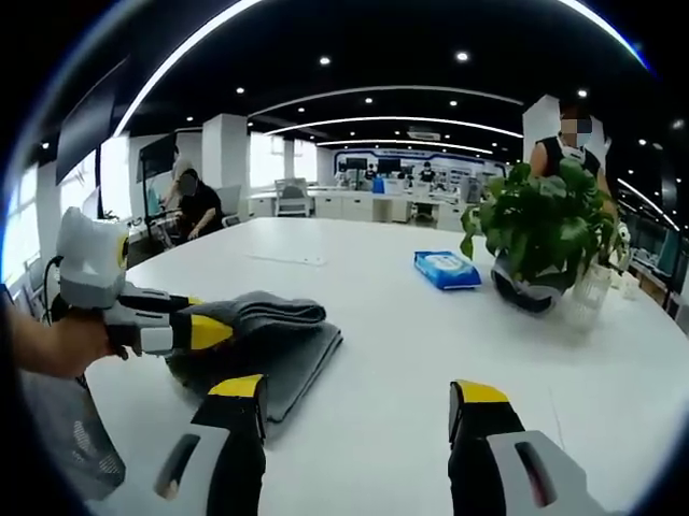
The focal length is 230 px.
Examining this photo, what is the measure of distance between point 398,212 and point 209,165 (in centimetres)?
378.8

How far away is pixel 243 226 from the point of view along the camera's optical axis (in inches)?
43.19

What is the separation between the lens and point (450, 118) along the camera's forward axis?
375.4cm

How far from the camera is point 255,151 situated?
454.6 cm

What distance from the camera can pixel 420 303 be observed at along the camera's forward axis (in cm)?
40.6

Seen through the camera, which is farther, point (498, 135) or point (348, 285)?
point (498, 135)

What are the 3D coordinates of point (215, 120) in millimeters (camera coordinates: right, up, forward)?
(-2532, 2846, 2862)

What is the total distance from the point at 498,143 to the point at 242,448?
688.3 cm

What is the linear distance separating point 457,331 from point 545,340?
175 millimetres

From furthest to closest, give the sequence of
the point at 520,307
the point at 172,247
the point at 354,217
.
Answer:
the point at 354,217 → the point at 172,247 → the point at 520,307

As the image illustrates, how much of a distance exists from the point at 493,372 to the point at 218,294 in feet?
1.677

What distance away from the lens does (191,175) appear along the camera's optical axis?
5.350 ft

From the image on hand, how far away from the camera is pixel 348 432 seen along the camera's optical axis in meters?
0.178

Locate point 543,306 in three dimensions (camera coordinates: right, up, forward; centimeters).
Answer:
(37.2, -6.1, 33.2)

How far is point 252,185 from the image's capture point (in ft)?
15.302

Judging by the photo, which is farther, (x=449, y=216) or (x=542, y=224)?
(x=449, y=216)

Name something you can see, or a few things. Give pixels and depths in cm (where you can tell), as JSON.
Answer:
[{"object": "white table", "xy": [409, 333], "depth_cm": 32.4}, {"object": "potted green plant", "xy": [544, 231], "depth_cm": 27.6}, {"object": "blue packet", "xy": [447, 269], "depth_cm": 47.1}, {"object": "glass bottle", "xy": [587, 296]}, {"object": "grey folded towel", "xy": [285, 344], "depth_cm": 27.1}]

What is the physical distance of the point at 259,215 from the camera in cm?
312.8
